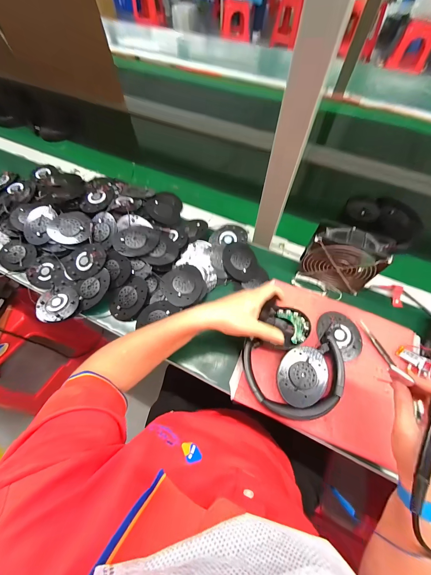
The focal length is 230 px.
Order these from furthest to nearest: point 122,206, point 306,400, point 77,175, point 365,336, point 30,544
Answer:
point 77,175 > point 122,206 > point 365,336 > point 306,400 > point 30,544

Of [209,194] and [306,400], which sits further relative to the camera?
[209,194]

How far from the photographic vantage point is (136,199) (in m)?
0.526

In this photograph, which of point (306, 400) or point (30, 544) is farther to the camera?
point (306, 400)

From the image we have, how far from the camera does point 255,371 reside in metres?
0.381

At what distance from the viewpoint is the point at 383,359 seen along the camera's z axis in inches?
15.27

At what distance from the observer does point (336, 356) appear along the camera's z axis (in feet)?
1.212

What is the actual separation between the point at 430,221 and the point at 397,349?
0.461m

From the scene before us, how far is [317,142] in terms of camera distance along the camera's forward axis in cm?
94.5

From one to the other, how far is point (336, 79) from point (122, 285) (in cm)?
96.4

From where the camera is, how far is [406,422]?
0.884 ft

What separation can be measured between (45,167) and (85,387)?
2.039 ft

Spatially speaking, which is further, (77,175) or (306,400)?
(77,175)

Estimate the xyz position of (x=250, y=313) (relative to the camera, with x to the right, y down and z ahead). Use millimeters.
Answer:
(52, 39, 344)

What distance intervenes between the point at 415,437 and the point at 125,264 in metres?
0.485

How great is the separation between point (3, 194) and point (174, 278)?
0.501 metres

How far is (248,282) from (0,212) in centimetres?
58.0

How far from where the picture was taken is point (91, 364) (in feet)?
1.098

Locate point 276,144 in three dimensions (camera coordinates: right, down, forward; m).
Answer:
(0.086, -0.200, 0.324)

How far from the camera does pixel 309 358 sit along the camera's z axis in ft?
1.198

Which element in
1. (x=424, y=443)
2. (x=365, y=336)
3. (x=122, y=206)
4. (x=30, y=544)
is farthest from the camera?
(x=122, y=206)

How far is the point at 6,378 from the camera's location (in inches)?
38.07

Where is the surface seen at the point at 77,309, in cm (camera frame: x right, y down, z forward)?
(-25.3, 4.1, 42.4)
